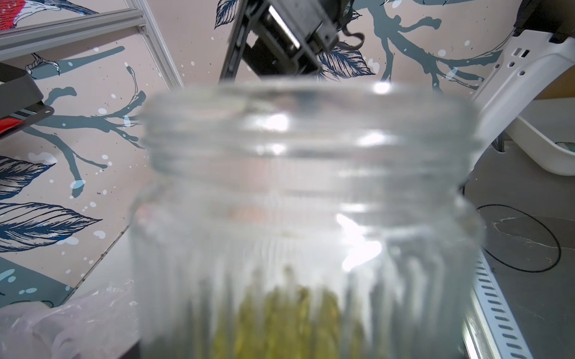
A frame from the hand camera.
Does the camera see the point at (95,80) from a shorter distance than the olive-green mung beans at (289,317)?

No.

